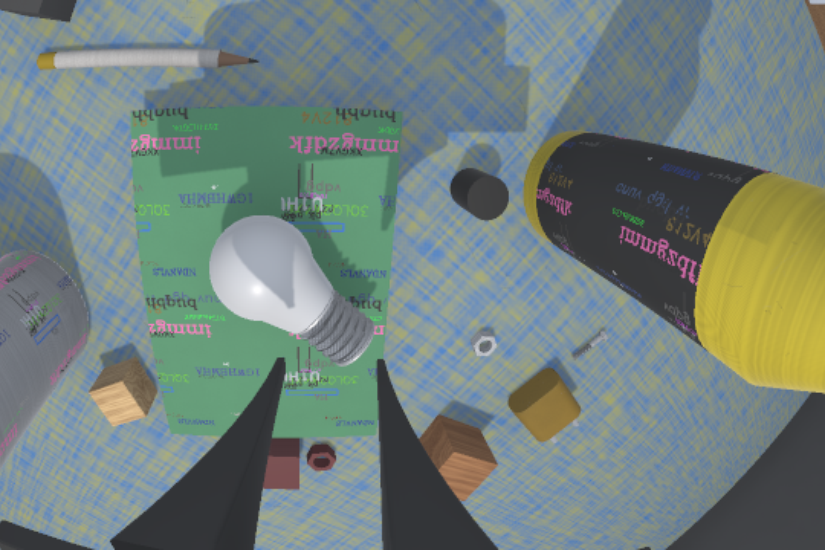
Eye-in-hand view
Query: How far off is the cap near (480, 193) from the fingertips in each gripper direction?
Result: right: 6.3 centimetres; up: 4.4 centimetres; forward: 6.7 centimetres
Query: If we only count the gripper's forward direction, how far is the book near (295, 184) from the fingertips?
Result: 6.5 centimetres
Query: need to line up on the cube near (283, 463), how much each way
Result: left: 3.5 centimetres; down: 10.2 centimetres
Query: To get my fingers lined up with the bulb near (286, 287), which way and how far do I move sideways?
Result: left: 1.7 centimetres
